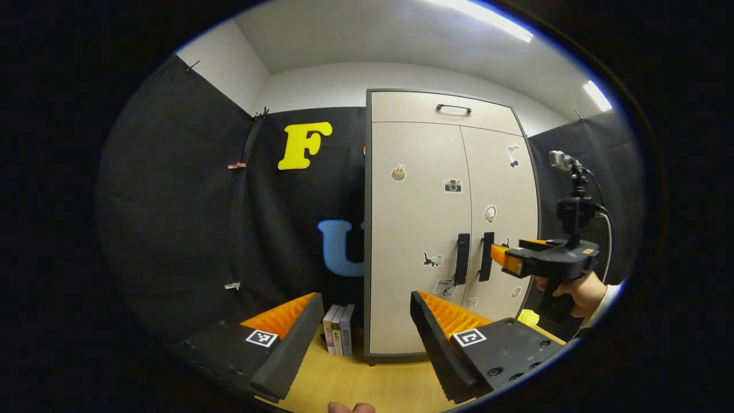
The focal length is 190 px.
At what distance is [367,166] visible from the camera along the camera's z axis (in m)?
0.453

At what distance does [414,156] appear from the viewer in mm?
447

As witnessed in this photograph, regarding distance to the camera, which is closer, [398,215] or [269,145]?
[398,215]

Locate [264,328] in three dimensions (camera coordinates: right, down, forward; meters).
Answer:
(-0.063, 0.080, 0.075)

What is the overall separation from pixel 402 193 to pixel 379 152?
133 millimetres

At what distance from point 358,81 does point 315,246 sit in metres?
1.227

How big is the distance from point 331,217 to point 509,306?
85.0 cm

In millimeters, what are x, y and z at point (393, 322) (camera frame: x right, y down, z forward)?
(65, 364, 437)

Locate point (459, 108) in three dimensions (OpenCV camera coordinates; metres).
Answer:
(0.277, -0.358, 0.447)

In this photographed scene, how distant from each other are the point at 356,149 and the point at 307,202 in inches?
15.24

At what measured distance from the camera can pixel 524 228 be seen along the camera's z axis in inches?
15.46

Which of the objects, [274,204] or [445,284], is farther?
[274,204]

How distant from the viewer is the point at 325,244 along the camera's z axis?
86.1 centimetres

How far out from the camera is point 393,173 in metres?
0.448

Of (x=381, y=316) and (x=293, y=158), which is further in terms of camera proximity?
(x=293, y=158)

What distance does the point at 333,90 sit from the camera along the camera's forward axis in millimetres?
966

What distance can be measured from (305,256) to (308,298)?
783 mm

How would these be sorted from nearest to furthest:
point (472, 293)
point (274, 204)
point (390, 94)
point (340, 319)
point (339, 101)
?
point (472, 293) → point (390, 94) → point (340, 319) → point (274, 204) → point (339, 101)

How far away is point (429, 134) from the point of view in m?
0.448

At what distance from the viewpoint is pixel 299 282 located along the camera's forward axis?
83.5 centimetres

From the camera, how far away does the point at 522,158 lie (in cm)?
40.8

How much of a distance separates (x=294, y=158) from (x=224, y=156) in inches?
14.47

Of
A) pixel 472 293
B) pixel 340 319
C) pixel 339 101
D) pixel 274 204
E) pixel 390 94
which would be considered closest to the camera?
pixel 472 293
